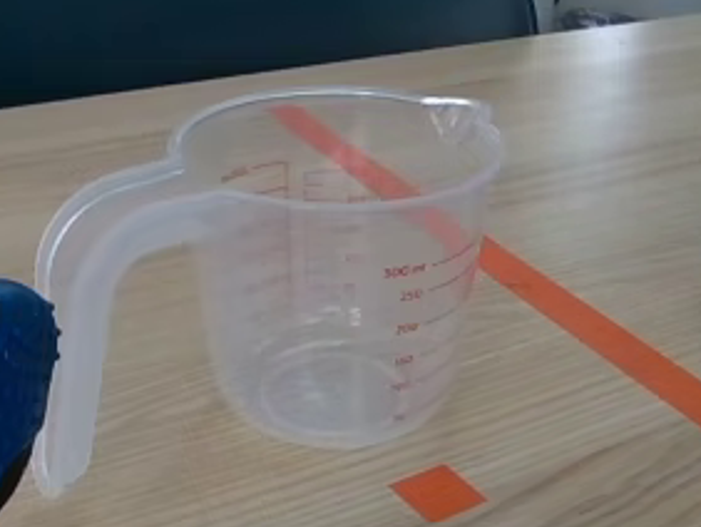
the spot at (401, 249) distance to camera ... 25.0 centimeters
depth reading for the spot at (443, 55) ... 67.8 centimeters
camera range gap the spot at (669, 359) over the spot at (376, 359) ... 6.7 centimeters
